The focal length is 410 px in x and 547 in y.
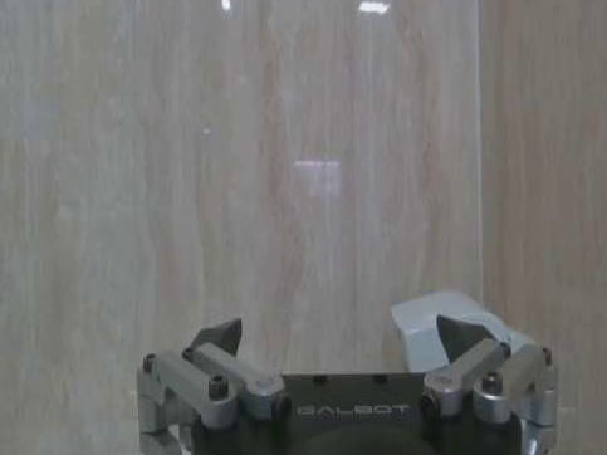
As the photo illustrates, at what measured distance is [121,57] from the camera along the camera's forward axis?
536mm

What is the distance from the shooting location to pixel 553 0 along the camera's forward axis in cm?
39.8

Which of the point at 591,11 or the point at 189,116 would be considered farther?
the point at 189,116

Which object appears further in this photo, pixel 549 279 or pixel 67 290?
pixel 67 290

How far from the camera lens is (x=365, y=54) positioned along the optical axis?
533 mm

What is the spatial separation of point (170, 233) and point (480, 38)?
17.87 inches

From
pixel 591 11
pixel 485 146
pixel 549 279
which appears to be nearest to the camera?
pixel 591 11

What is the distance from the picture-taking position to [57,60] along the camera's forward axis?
1.758ft

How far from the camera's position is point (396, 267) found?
0.52 metres

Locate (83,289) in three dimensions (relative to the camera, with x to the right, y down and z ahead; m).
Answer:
(-0.278, 0.058, 0.532)

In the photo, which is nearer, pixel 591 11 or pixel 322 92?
pixel 591 11

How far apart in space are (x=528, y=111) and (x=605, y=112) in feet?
0.39

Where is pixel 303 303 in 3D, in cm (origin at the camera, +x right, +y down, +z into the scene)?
(0.1, 7.2, 52.5)

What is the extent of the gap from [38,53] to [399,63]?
1.540ft

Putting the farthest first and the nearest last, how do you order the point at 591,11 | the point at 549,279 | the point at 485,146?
the point at 485,146 → the point at 549,279 → the point at 591,11

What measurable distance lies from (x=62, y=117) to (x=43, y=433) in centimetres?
29.7

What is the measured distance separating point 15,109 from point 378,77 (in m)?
0.47

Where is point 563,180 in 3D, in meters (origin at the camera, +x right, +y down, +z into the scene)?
(0.263, -0.036, 0.395)

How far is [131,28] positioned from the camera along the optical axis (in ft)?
1.76

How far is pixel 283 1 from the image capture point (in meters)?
0.54

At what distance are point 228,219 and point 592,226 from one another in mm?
401

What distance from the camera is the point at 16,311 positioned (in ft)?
1.74

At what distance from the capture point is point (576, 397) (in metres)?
0.39
